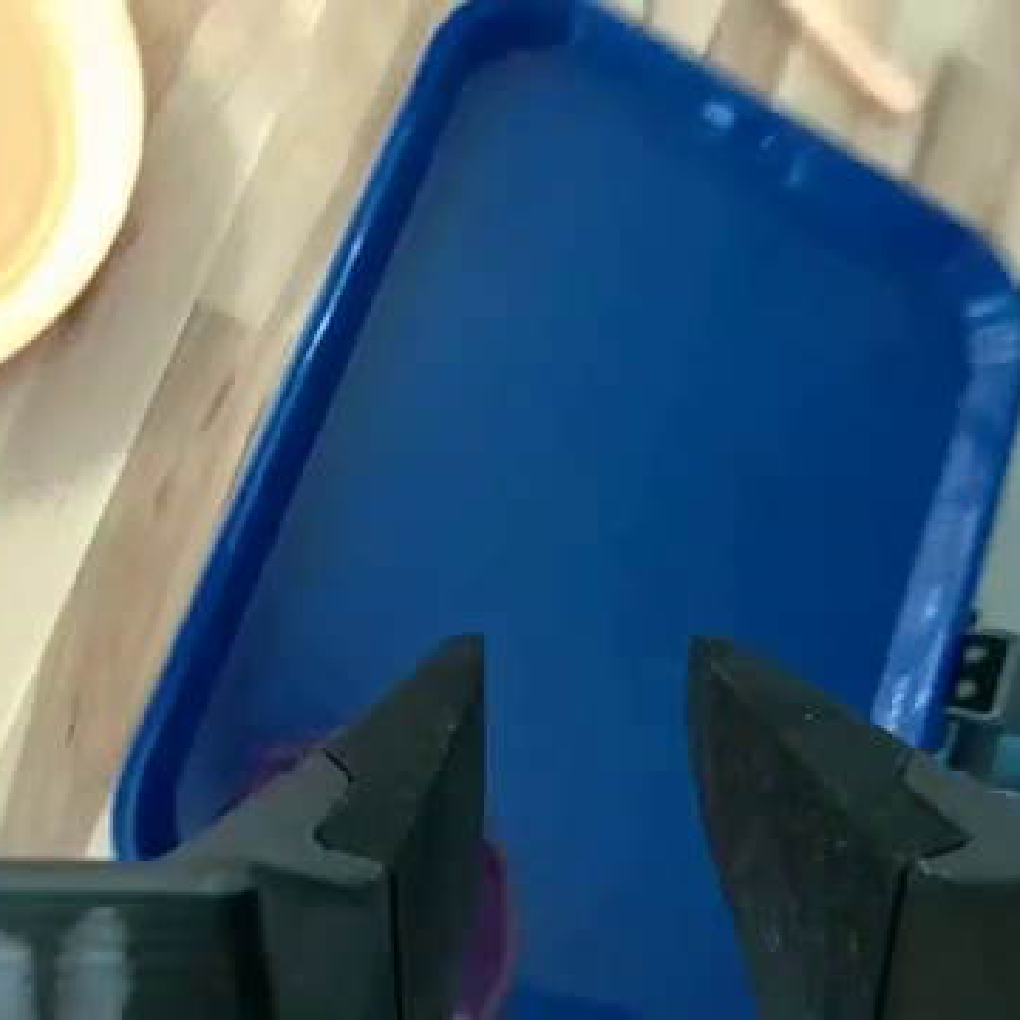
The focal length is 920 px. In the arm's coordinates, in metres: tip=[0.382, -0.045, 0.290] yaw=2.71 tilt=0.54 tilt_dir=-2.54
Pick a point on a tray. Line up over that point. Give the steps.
Tray: pixel (641, 423)
Where the gripper would land: (333, 638)
Gap right in the image ~ 0.147 m
Gap up in the image ~ 0.104 m
Image right, in the arm's axes = (cos(yaw), sin(yaw)) = (cos(2.71), sin(2.71)) = (-0.908, 0.418)
Image up, in the arm's axes = (-sin(yaw), cos(yaw)) = (-0.418, -0.908)
Move = gap right * image right + gap up * image up = 0.147 * (-0.908, 0.418) + 0.104 * (-0.418, -0.908) = (-0.177, -0.033) m
Goal = tip + move = (0.382, -0.045) + (-0.177, -0.033) = (0.205, -0.078) m
Length of the move = sqrt((-0.177)**2 + (-0.033)**2) = 0.180 m
Lined up already (within 0.02 m)? 0.180 >= 0.02, so no
